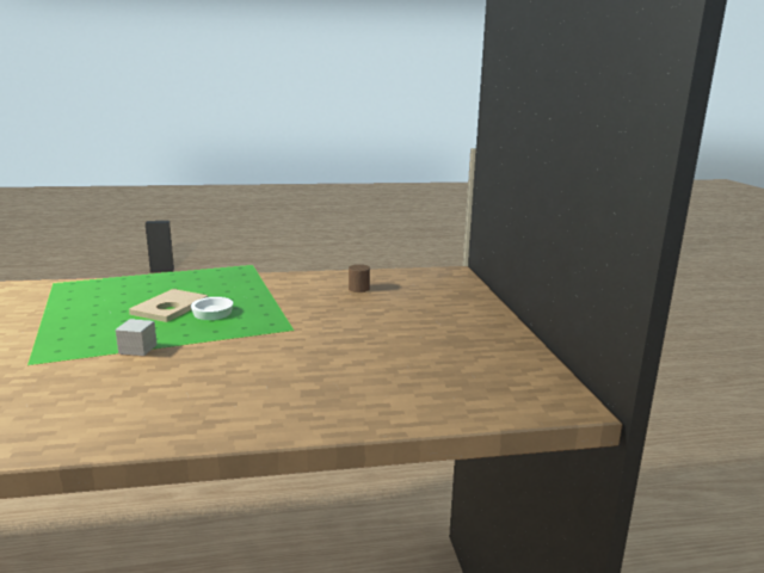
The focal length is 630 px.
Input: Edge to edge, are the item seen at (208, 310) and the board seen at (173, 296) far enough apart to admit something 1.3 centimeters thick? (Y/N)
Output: N
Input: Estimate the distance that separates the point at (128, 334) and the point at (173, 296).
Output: Around 18.6 centimeters
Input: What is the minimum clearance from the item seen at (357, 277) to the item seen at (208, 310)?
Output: Around 19.3 centimeters
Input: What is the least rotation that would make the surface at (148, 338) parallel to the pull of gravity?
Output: Around 0 deg
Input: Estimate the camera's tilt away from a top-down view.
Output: Around 71 deg
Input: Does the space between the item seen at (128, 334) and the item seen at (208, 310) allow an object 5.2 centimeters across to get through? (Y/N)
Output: Y
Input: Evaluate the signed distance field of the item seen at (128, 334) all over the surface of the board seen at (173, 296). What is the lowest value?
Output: Around 7.3 centimeters
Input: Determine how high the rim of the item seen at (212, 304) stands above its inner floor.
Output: Around 1.1 centimeters
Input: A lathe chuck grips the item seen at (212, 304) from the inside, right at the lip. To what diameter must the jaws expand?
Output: Around 4.9 centimeters
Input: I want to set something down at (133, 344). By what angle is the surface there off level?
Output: Around 90 deg
